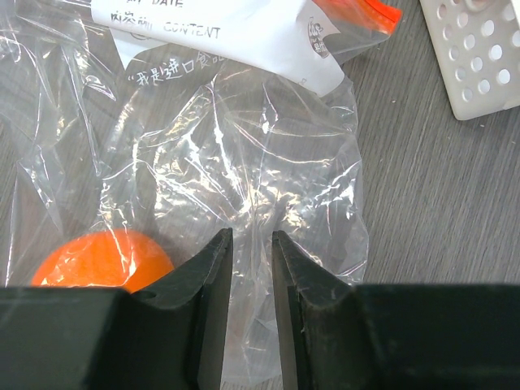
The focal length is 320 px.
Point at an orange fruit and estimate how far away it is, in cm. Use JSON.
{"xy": [122, 257], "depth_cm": 16.3}
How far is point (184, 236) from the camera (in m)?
0.22
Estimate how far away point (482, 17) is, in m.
0.18
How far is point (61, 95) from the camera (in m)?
0.22
